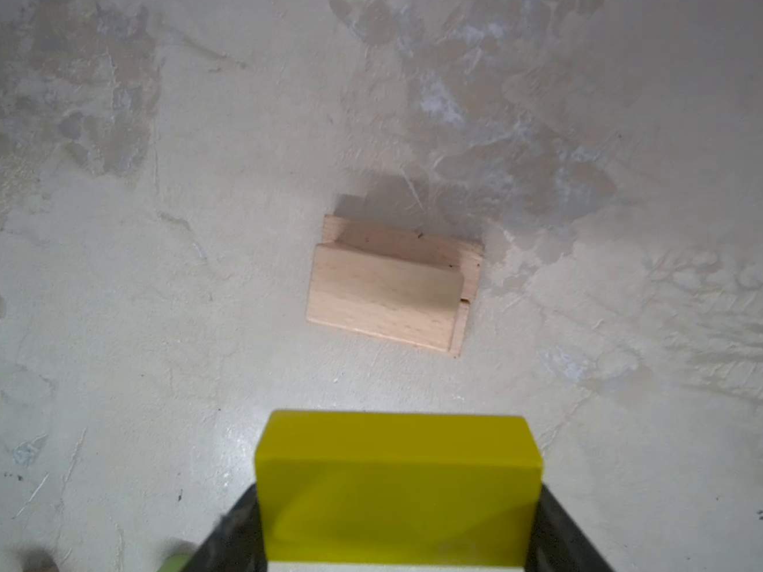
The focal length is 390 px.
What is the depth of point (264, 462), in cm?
8.2
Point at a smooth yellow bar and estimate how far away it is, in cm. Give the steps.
Pixel: (376, 487)
Edge pixels: (257, 484), (539, 492)
Size in pixels = sqrt((539 - 257)^2 + (492 - 484)^2) = 282 px
Real size: about 6.0 cm
Distance from the camera = focal length * real size / size in pixels = 390 * 6.0 / 282 = 8.3 cm
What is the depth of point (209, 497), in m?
0.22
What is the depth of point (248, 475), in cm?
21.7
